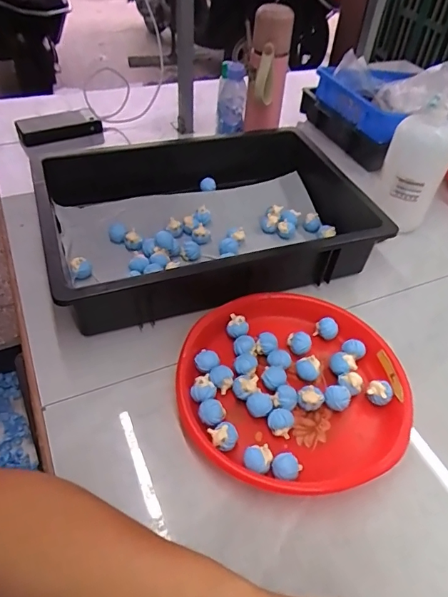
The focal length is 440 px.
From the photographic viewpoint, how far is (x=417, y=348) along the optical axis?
56.6 centimetres

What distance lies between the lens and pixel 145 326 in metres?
0.559

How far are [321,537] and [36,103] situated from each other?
2.961 feet

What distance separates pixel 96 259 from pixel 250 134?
360 mm

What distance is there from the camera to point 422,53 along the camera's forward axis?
7.067 feet

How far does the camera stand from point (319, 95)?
36.23 inches

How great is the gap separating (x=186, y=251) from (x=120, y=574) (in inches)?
16.17

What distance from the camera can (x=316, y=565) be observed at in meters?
0.385

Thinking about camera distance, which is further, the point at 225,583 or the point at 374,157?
the point at 374,157

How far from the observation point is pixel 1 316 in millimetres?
1462

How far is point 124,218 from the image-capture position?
0.675 m

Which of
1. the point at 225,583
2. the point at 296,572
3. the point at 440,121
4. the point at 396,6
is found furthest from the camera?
the point at 396,6

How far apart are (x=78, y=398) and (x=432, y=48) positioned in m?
2.385

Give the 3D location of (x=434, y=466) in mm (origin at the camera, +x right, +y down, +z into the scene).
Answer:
(218, 174, 452)

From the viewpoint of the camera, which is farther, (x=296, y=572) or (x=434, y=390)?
(x=434, y=390)

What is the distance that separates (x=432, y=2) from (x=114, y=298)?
92.88 inches

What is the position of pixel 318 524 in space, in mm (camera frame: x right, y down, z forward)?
(88, 211, 408)

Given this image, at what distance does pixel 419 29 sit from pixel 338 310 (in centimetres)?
221.8

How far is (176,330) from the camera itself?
1.857 ft

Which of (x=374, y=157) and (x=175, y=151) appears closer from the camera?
(x=175, y=151)

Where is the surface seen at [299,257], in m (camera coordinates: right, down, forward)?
(0.096, -0.052, 0.558)

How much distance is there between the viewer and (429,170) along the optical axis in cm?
66.3

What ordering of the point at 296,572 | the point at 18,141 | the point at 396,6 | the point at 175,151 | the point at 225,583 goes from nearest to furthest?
1. the point at 225,583
2. the point at 296,572
3. the point at 175,151
4. the point at 18,141
5. the point at 396,6
